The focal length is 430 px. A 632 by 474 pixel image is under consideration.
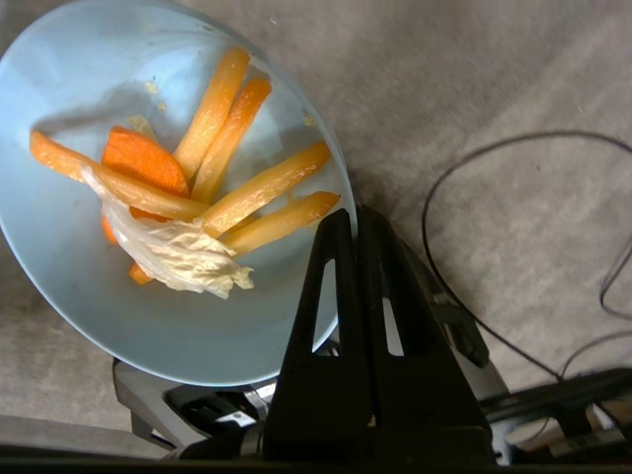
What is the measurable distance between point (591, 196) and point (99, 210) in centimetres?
80.6

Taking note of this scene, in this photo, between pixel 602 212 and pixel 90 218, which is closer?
pixel 90 218

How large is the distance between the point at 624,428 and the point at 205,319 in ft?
0.860

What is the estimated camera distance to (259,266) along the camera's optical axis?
0.162 meters

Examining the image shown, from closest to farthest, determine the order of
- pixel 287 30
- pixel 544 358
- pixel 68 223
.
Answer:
1. pixel 68 223
2. pixel 287 30
3. pixel 544 358

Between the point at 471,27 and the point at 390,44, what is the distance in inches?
4.03

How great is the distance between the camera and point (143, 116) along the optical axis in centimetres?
14.7

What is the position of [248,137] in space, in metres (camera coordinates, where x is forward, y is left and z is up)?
(0.145, 0.023, 0.034)

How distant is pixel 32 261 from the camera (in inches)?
5.37

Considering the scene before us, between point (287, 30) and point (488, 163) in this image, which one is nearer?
point (287, 30)

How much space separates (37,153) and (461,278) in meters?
0.824

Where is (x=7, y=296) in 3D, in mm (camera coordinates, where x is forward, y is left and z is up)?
(779, 570, -110)

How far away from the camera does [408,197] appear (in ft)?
2.287

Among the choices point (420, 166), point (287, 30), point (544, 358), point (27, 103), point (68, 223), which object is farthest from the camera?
point (544, 358)

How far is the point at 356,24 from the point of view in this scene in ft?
1.683

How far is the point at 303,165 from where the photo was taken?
0.133 m

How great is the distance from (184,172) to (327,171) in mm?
50

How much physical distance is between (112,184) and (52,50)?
0.040 m

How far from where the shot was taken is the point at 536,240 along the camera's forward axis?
0.795 meters

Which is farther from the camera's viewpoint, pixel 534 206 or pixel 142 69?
pixel 534 206

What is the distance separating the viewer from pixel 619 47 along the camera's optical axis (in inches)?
21.85

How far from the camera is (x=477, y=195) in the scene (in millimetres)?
708

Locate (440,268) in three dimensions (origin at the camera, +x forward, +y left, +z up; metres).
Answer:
(0.826, -0.244, -0.063)
